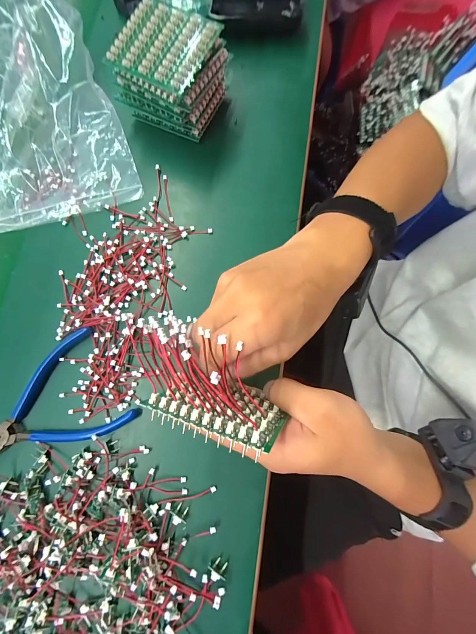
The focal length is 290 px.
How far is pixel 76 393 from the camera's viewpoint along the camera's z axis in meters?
0.274

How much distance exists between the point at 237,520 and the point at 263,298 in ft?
0.687

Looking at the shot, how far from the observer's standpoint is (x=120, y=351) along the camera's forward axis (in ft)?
0.910

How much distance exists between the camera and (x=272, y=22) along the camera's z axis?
0.367m

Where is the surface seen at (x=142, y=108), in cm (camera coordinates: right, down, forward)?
(-10.5, -22.7, 31.5)

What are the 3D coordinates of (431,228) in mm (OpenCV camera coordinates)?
(217, -100, 340)

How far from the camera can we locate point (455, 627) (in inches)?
35.21

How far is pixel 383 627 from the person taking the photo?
876 millimetres

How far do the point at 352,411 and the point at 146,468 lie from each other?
0.191 m

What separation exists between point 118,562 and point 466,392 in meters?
0.337

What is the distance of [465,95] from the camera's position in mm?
238

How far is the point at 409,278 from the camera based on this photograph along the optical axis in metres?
0.375

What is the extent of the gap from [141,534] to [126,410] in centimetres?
10.2

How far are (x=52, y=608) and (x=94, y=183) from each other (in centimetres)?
40.9

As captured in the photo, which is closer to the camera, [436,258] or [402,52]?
[436,258]

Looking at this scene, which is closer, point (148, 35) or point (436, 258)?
point (148, 35)

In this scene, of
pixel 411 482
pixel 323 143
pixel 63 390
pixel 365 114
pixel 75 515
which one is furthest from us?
pixel 323 143

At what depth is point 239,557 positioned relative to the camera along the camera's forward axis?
0.806 ft

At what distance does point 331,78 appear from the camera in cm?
124.8

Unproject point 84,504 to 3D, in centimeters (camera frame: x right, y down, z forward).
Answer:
(-13.7, 16.6, 24.8)

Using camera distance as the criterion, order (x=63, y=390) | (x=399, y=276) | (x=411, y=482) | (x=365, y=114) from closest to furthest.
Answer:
(x=411, y=482), (x=63, y=390), (x=399, y=276), (x=365, y=114)

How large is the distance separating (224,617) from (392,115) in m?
0.887
